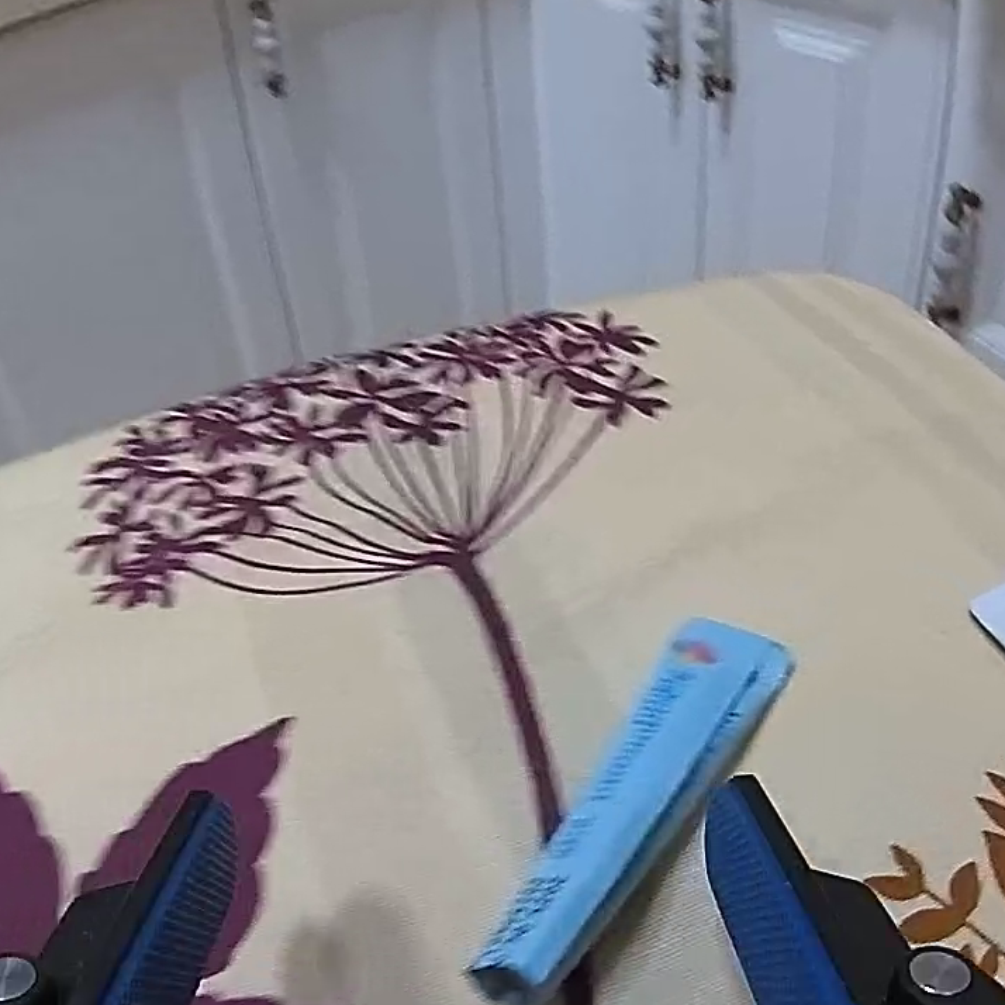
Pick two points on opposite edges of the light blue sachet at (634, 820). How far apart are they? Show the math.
Real size: about 1.6 cm
Endpoints: (585, 788), (667, 843)
Apparent size = sqrt((667 - 585)^2 + (843 - 788)^2) = 99 px
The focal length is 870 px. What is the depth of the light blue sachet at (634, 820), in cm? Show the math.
Depth = focal length * real size / apparent size = 870 * 1.6 / 99 = 14.1 cm
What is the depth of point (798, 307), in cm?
25.5
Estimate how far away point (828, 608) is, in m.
0.169
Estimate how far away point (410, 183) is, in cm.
94.9
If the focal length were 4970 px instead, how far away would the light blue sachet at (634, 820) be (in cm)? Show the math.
Depth = focal length * real size / apparent size = 4970 * 1.6 / 99 = 80.3 cm
